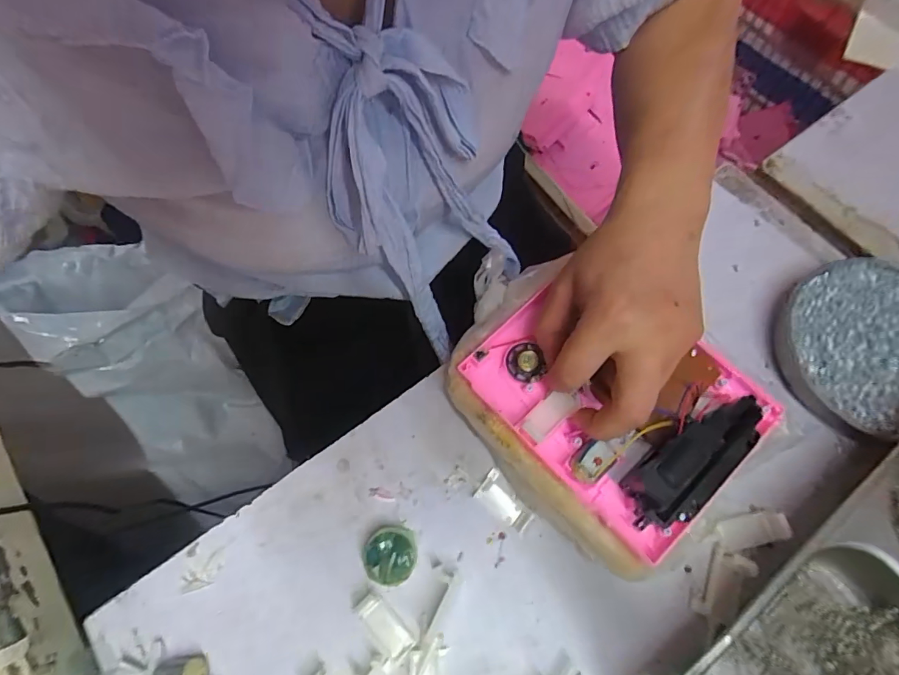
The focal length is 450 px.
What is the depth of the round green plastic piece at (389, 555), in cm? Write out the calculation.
Edges: (389, 525), (389, 586)
Physical size ~ 3.9 cm
Size in the image = 586 - 525 = 61 px
Depth = focal length * physical size / size in the image = 450 * 3.9 / 61 = 28.8 cm
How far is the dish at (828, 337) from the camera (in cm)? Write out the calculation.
Edges: (839, 259), (839, 430)
Physical size ~ 12.2 cm
Size in the image = 430 - 259 = 171 px
Depth = focal length * physical size / size in the image = 450 * 12.2 / 171 = 32.1 cm
